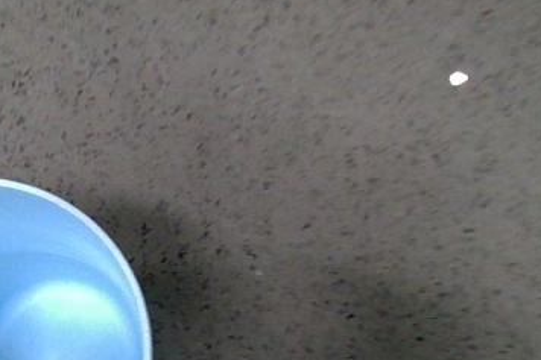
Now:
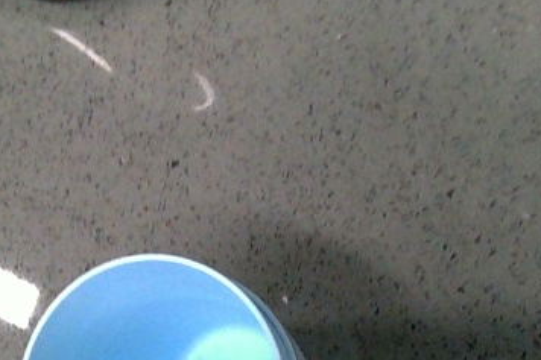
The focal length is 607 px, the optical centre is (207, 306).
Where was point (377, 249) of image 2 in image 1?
out of view
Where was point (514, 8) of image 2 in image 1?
out of view
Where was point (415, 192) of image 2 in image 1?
out of view
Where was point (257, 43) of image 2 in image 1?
out of view
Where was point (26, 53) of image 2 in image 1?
out of view
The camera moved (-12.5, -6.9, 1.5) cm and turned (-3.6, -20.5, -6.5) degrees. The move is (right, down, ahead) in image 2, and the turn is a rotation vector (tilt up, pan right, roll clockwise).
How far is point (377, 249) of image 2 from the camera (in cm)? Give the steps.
Match in image 1: out of view, so can't triangulate
Estimated depth ≈ 23.6 cm
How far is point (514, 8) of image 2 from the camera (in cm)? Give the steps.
Match in image 1: out of view, so can't triangulate
Estimated depth ≈ 22.6 cm
